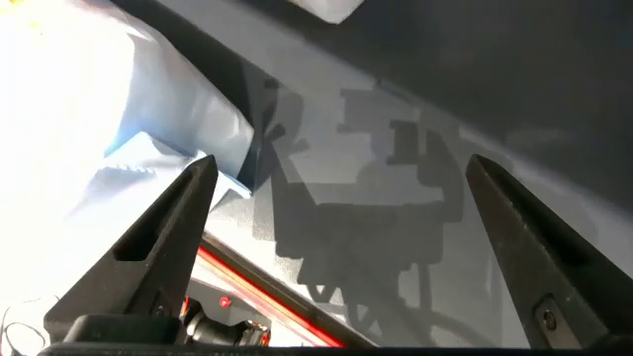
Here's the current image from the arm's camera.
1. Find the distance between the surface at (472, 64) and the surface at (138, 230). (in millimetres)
180 mm
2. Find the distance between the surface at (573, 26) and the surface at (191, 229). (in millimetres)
217 mm
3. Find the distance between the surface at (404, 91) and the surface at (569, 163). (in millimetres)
94 mm
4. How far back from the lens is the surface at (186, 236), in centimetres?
9.4 cm
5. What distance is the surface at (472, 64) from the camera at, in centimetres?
17.8 cm
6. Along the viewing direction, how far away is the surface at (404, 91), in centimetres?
17.9 cm
